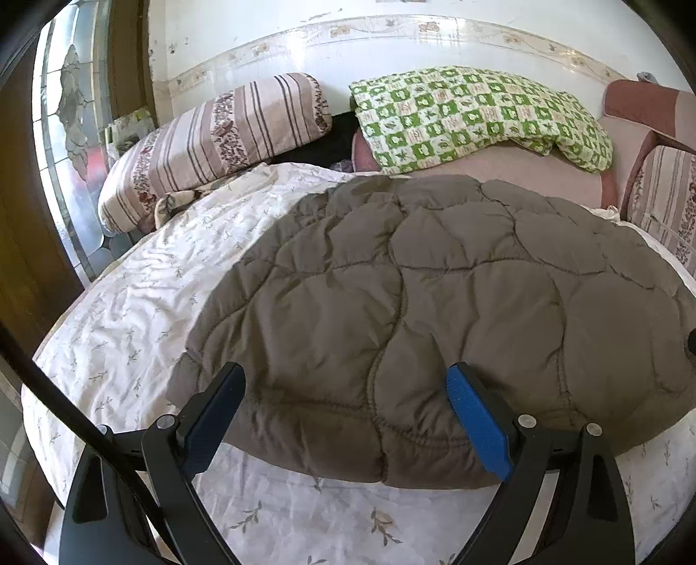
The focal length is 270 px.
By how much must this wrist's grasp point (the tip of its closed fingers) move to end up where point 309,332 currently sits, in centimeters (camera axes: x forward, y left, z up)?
(0.6, 1.9, 1.3)

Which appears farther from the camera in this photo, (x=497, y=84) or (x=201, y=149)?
(x=201, y=149)

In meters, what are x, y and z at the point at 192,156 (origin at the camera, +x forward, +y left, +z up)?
(0.549, 0.401, 0.349)

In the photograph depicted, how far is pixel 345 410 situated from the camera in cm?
11.0

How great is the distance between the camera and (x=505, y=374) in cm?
10.0

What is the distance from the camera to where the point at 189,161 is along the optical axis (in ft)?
1.81

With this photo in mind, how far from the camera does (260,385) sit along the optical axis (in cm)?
12.0

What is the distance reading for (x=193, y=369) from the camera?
5.14 inches

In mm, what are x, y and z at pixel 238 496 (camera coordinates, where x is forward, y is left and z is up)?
(120, 68, -130)

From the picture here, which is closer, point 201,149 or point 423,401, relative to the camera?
point 423,401

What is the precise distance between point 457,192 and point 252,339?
0.734 ft

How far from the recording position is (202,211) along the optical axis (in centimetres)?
56.6

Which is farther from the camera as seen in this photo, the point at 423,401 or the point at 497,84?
the point at 497,84

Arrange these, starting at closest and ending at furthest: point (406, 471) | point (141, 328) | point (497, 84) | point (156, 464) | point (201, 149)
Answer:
point (156, 464)
point (406, 471)
point (141, 328)
point (497, 84)
point (201, 149)

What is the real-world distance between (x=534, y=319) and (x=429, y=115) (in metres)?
0.56

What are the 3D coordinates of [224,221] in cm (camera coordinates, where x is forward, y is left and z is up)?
(51.5, 26.0, 14.8)

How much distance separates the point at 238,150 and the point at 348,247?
58.0 centimetres

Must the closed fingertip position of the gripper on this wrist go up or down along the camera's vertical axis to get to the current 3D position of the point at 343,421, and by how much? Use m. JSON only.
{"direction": "down", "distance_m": 0.023}

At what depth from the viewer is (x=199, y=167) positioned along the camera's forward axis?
57.2 centimetres

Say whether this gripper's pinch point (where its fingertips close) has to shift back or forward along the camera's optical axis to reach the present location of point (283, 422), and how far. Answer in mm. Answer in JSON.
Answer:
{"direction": "back", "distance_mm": 20}

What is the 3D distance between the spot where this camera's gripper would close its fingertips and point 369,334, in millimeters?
18

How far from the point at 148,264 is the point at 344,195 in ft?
1.34

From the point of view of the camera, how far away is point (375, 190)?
262 millimetres

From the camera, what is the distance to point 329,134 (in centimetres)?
65.3

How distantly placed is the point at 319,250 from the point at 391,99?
532 mm

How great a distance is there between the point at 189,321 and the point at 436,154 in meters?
0.57

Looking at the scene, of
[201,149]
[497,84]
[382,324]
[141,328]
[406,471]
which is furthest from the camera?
[201,149]
